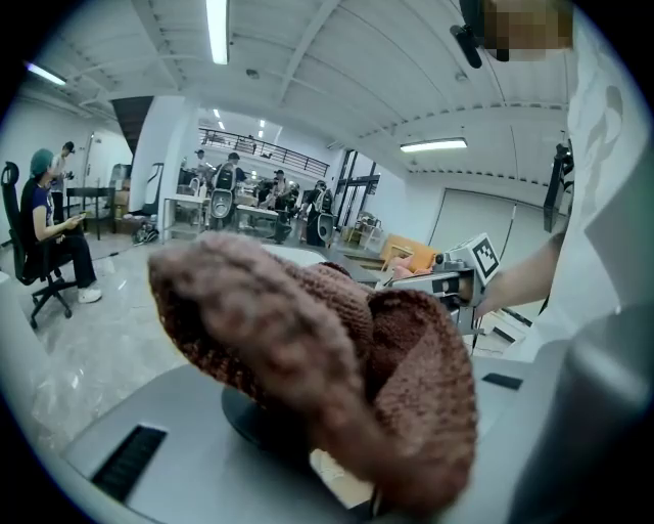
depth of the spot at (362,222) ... 186.9 inches
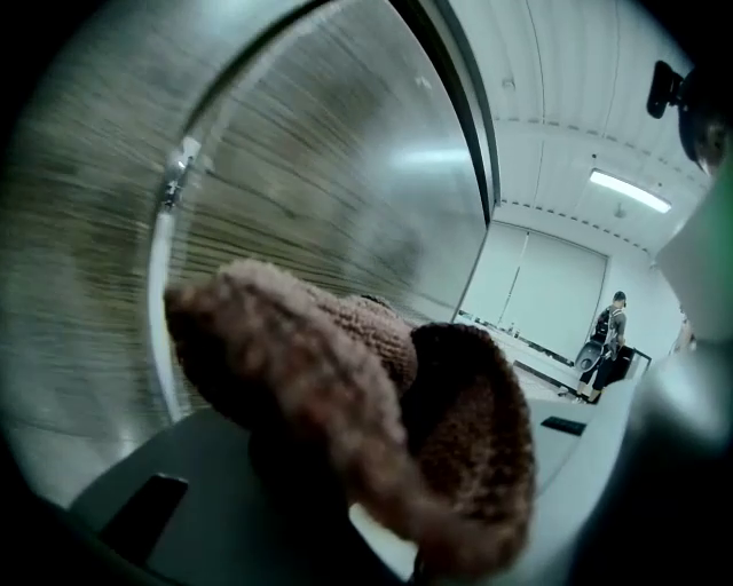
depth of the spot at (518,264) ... 108.8 inches
